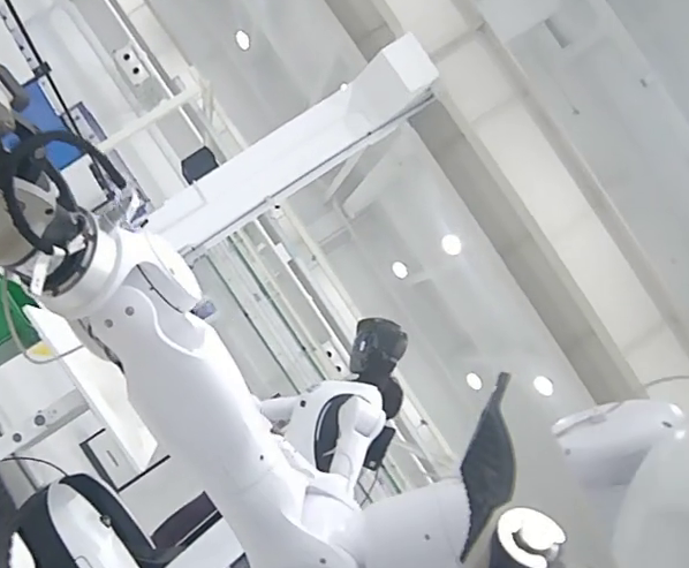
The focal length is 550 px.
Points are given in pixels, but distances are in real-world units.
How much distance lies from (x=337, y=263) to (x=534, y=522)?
25.654 ft

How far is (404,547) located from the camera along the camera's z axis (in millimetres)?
475

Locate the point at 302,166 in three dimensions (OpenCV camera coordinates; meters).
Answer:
(-0.476, -1.310, 6.395)

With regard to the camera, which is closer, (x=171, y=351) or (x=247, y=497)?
(x=171, y=351)

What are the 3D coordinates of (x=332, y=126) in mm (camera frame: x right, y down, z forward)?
(-153, -1739, 6441)

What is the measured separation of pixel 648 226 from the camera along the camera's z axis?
5.724 metres

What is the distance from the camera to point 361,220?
25.048ft

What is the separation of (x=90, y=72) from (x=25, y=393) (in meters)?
5.056

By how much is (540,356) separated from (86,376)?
19.760ft

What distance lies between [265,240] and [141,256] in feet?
24.645

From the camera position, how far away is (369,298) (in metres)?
7.859

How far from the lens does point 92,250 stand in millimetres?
346

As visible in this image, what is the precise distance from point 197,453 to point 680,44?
5672mm

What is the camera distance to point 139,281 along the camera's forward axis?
1.268 ft

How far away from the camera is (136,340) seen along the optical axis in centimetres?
38.8

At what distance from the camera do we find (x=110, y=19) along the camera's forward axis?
654.8 cm

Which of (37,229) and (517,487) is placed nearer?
(517,487)

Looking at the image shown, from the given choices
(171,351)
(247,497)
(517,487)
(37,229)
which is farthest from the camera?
(247,497)

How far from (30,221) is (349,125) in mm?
6374

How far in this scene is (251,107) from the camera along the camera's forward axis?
7294 millimetres

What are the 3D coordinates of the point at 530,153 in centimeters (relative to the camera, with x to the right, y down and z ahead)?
(169.7, -120.0, 579.6)

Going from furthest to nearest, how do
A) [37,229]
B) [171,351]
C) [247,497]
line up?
[247,497] → [171,351] → [37,229]
